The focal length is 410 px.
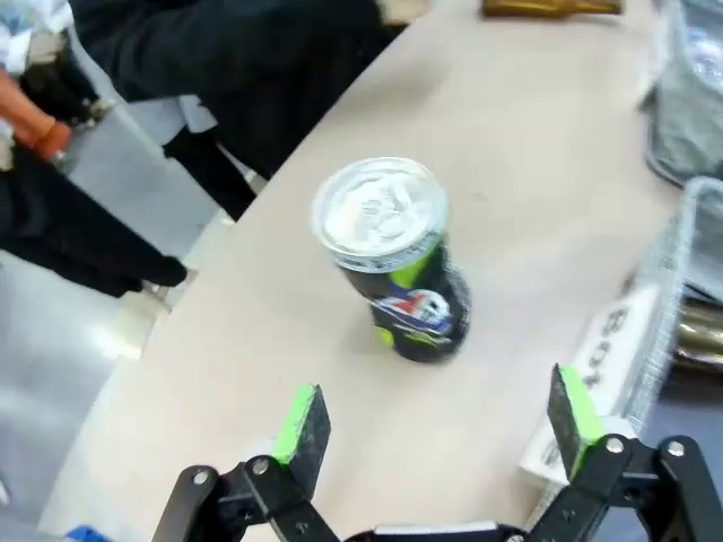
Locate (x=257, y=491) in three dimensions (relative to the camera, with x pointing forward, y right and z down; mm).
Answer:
(86, -25, 51)

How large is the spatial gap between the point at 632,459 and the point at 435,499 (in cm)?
16.9

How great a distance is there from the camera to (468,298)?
24.9cm

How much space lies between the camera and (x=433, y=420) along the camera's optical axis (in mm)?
244

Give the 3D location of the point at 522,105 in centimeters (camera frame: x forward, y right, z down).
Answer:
(35.0, 15.4, -16.5)

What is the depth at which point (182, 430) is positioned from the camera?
0.281m

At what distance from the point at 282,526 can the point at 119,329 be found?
1.797m

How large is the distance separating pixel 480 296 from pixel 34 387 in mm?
2214

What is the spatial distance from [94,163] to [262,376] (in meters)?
2.748

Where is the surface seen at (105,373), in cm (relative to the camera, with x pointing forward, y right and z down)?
(145.8, -107.9, 40.4)

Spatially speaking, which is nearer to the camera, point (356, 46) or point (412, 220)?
point (412, 220)

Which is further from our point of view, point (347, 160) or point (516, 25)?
point (516, 25)

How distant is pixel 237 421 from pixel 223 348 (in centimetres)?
6.1

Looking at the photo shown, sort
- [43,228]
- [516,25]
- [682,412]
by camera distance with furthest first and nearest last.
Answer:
[43,228] → [516,25] → [682,412]

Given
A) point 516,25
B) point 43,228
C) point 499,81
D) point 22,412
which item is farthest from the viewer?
point 22,412

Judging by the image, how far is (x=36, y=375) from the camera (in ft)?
5.153

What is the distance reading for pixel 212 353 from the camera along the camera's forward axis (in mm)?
307

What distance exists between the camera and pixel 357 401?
262 millimetres

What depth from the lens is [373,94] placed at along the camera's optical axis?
407 millimetres

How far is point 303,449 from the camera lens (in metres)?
0.109

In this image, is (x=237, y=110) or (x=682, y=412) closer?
(x=682, y=412)

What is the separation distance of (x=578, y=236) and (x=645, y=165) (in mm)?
108

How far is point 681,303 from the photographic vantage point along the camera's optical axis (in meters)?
0.182
